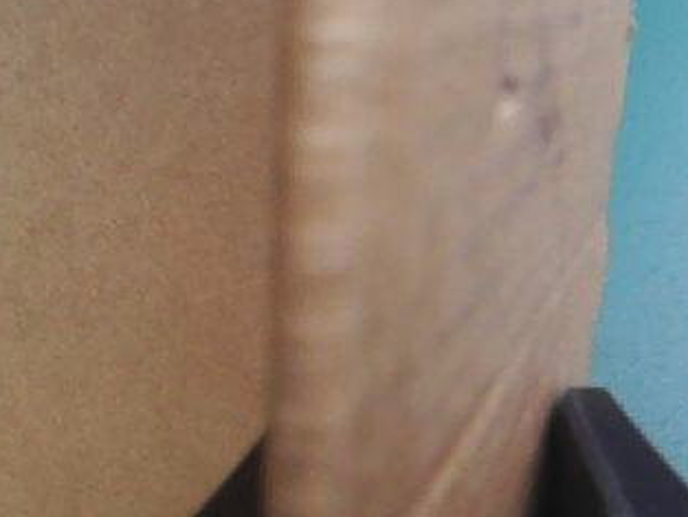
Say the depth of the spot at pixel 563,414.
Maybe 11.2 cm.
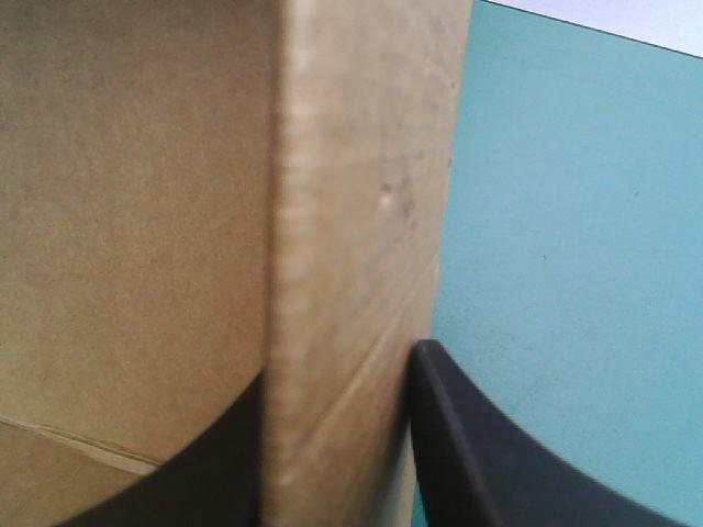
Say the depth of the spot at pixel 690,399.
Maybe 36.8 cm.
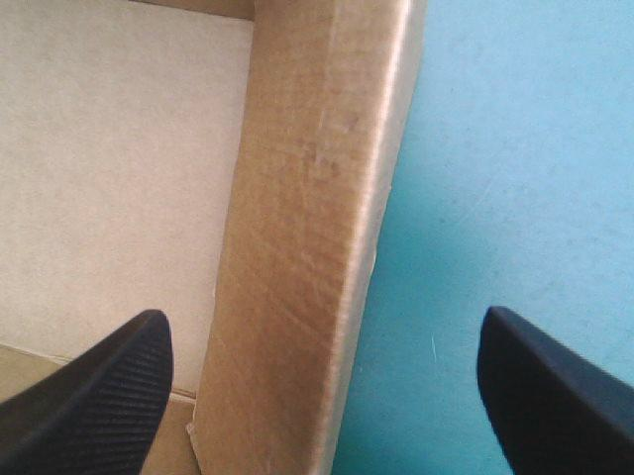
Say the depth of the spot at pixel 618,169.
Maybe 19.6 cm.
